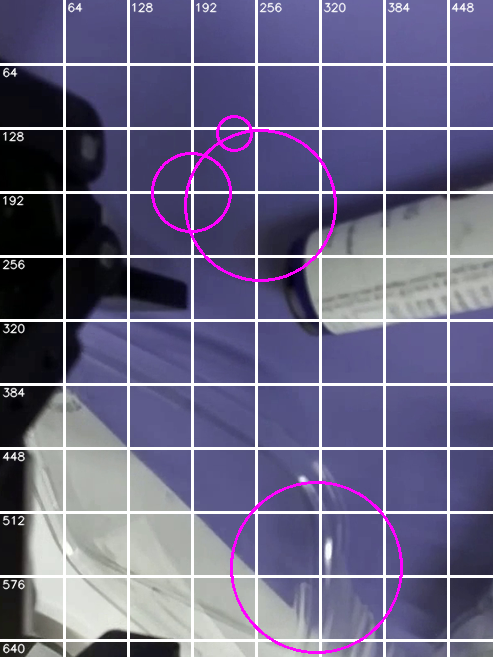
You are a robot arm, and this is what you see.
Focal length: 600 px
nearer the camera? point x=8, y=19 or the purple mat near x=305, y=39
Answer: The purple mat near x=305, y=39
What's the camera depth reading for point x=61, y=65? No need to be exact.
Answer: 15 cm
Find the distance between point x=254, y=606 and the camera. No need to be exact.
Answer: 27 cm
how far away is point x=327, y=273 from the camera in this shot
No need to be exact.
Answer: 13 cm
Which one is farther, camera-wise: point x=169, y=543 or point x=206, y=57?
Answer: Point x=169, y=543
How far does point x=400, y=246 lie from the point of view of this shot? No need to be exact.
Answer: 12 cm
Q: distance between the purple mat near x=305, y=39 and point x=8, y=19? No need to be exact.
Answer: 7 cm
